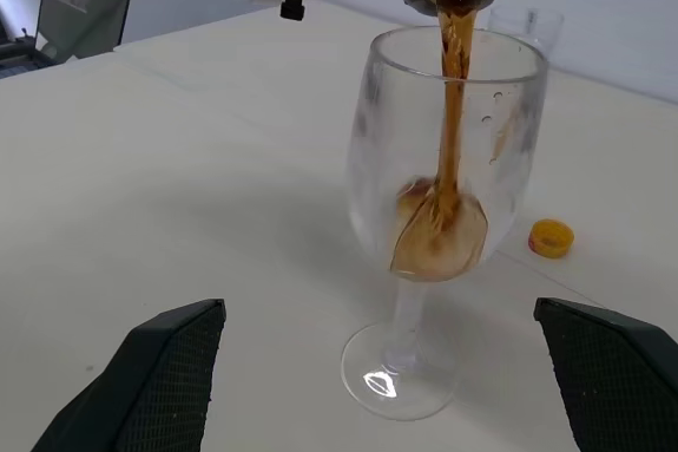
### To approach the small yellow cap at 551,237, should a gripper at the image's centre head right or left in the picture? Answer in JSON.
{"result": "right"}

### Suppose the small yellow cap at 551,237 is centered in the frame; which way should the camera turn to center the drink at 448,126 instead, right or left? Answer in JSON.
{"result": "left"}

### If the drink at 448,126 slid sideways at a constant speed, which way, right or left, would get it out of the photo later? Answer in JSON.
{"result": "left"}

